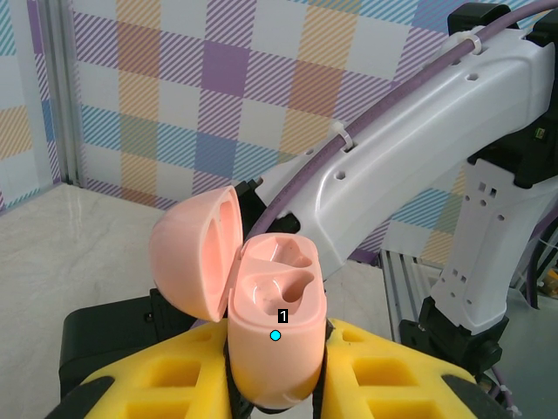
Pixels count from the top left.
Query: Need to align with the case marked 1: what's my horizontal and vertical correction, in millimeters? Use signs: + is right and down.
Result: (-1, -25)
